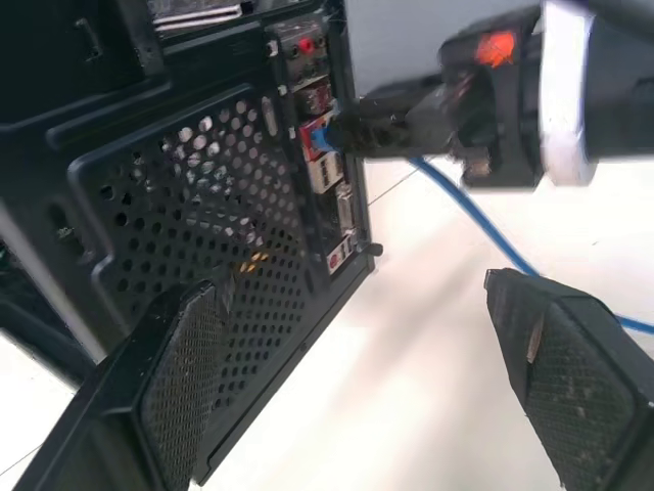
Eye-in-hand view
Prompt: What distance separates the spot at column 323, row 51 from the camera? Tell me briefly.
Response: 21.1cm, roughly.

Prompt: Tell me the distance from the camera to the spot at column 220, row 263. Tell me briefly.
Response: It's about 17.9cm away.

Prompt: I need the actual distance from the spot at column 566, row 70 to the spot at column 81, row 179, not the on-screen one. Tell me briefly.
Response: Close to 15.0cm.

Prompt: Determine the additional camera distance of the spot at column 373, row 354 over the spot at column 151, row 121. Tell me briefly.
Response: Close to 11.2cm.

Prompt: I'd like to know which is nearer the camera: the spot at column 81, row 179 or the spot at column 344, row 265. Tell me briefly.
Response: The nearer one is the spot at column 81, row 179.

